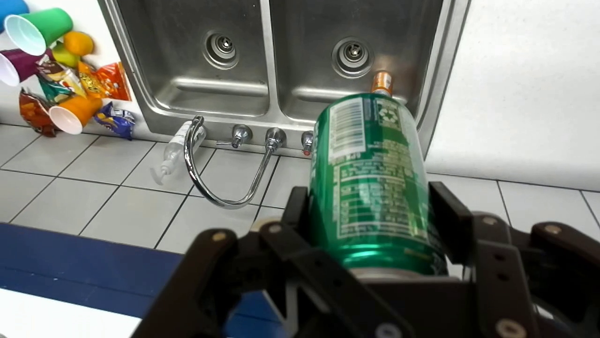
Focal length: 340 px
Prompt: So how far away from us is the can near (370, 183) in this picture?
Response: 13.5 cm

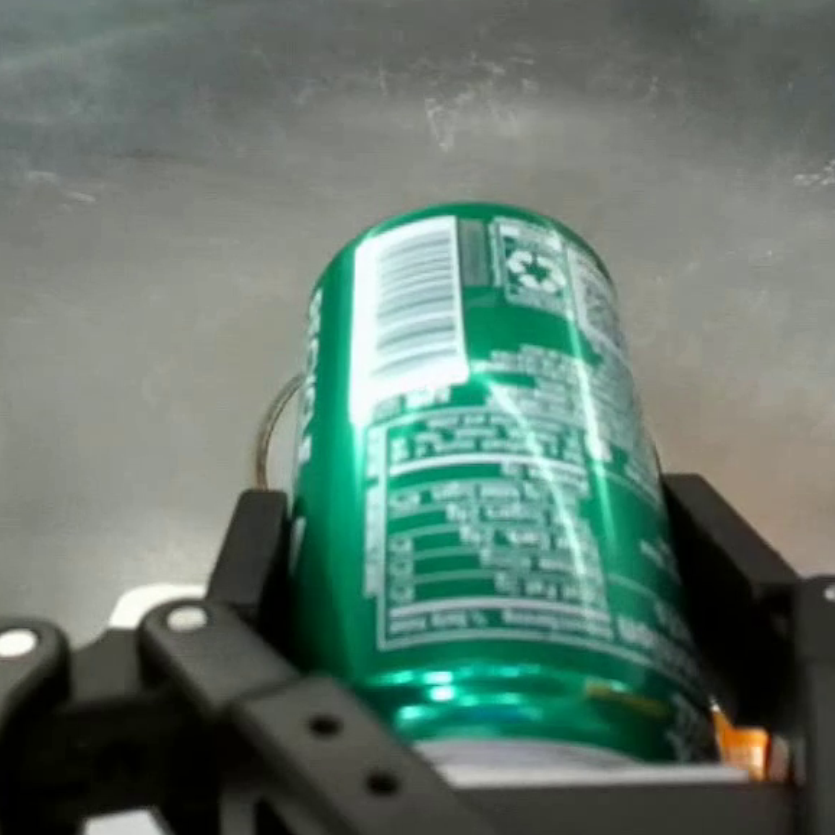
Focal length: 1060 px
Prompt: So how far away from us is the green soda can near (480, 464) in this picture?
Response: 13.7 cm

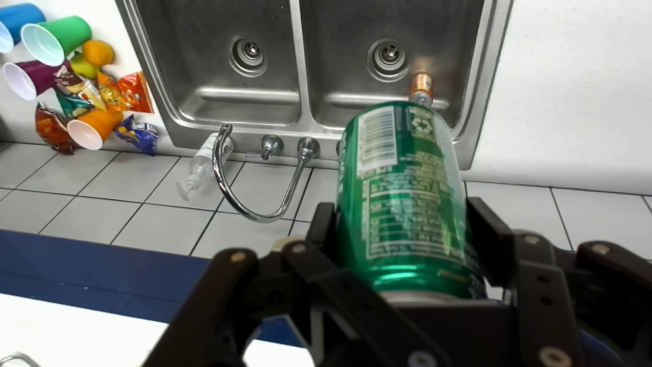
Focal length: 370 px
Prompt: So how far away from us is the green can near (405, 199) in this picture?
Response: 13.6 cm

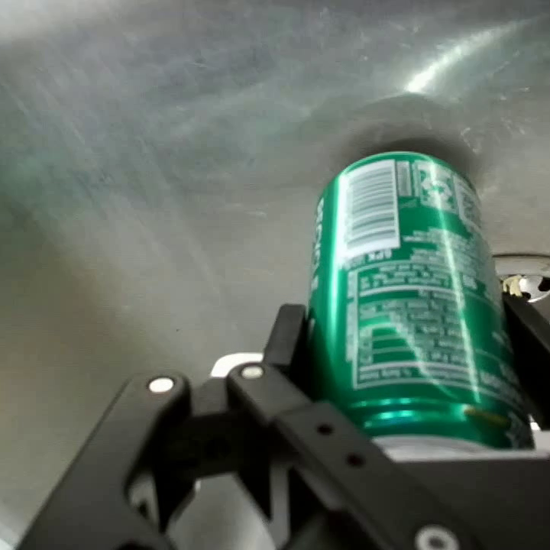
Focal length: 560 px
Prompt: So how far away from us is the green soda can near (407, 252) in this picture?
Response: 14.6 cm

